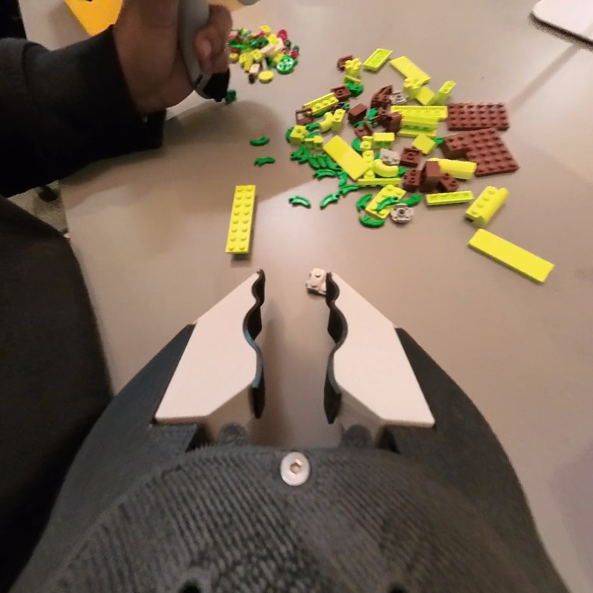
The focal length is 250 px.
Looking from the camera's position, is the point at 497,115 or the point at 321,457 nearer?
the point at 321,457

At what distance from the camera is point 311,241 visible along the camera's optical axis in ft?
0.624

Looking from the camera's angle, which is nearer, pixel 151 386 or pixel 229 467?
pixel 229 467

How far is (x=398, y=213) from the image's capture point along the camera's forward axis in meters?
0.187

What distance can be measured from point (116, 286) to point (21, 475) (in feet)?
0.390

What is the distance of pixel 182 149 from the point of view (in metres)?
0.246

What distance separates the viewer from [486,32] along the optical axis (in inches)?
10.69

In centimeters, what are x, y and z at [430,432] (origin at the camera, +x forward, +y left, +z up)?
(6.0, -3.2, -3.3)

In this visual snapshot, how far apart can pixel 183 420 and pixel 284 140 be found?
25.0cm

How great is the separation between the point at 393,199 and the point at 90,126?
270mm

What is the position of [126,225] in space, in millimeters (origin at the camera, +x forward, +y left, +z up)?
(214, 146, 61)

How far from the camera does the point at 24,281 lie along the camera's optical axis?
16.2 centimetres

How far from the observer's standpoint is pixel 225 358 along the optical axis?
79 millimetres

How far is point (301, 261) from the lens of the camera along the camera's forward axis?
0.605 feet

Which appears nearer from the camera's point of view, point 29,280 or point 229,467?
point 229,467

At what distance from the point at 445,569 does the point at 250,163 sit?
260 mm

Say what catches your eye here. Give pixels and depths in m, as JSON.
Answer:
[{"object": "long lime plate", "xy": [241, 219], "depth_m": 0.193}]

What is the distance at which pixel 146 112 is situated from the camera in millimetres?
236
